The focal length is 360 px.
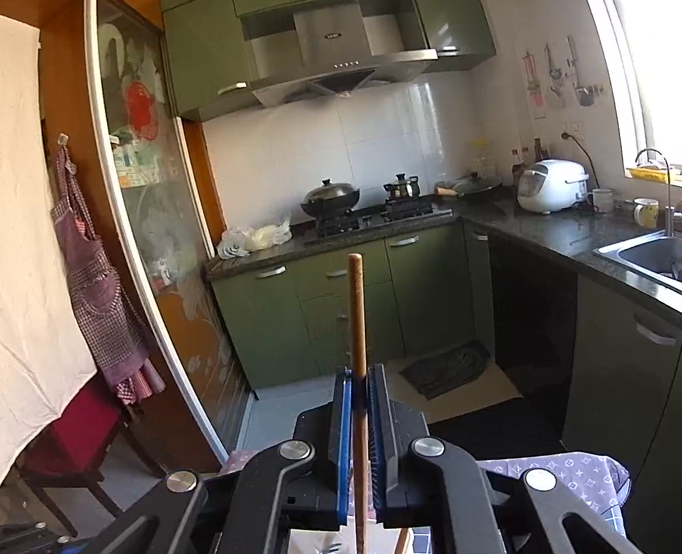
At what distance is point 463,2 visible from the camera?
1.500 metres

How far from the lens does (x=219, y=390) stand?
5.054 feet

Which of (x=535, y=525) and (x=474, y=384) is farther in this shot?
(x=474, y=384)

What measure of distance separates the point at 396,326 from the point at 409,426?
1.796 metres

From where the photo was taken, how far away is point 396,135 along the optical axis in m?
2.089

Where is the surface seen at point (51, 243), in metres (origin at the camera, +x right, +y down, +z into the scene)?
(-1.044, -0.135, 0.986)

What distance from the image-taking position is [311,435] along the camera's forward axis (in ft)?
0.301

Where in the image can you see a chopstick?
(358,374)

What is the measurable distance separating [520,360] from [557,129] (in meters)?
1.123

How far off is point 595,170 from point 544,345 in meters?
0.837

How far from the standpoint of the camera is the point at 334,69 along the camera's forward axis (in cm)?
155.4

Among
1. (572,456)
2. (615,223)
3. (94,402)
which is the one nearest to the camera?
(572,456)

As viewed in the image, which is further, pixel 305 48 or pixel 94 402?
pixel 305 48

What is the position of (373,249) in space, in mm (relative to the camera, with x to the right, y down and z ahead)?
(154, -131, 1713)

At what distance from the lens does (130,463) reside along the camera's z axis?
5.022ft

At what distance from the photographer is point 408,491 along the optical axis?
6.8 centimetres

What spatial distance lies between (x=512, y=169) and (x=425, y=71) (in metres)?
0.844

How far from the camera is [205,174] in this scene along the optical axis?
1970mm
